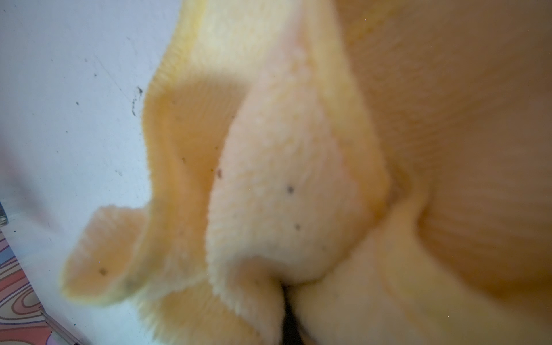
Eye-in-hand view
At what distance from the camera does point (77, 320) appear?
Estimated at 333 millimeters.
Which is the closer of the two, point (44, 259) or point (295, 312)?
Looks like point (295, 312).
Report the depth value at point (405, 67).
Estimated at 61 millimeters.
Point (231, 74) is how far from the camera?
Maybe 74 millimeters.
Please determine how far apart point (231, 74) and point (126, 144) are.
~102 millimeters
